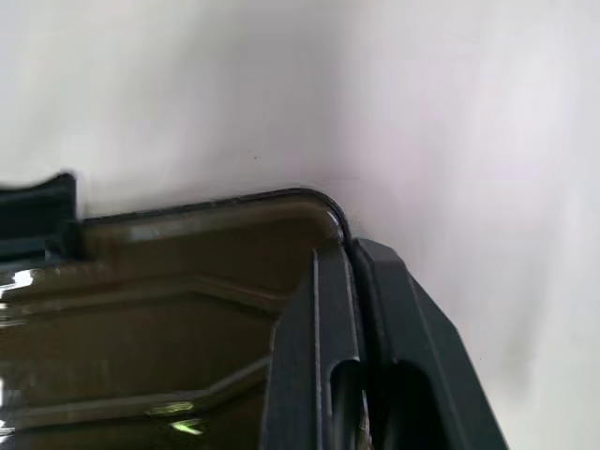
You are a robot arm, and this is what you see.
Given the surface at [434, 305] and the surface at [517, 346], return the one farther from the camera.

surface at [517, 346]

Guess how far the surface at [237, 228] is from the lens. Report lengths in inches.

4.0

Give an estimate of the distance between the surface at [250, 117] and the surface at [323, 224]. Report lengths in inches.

1.6

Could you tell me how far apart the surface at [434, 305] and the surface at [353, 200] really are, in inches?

1.8

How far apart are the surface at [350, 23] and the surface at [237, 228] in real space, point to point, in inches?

2.8

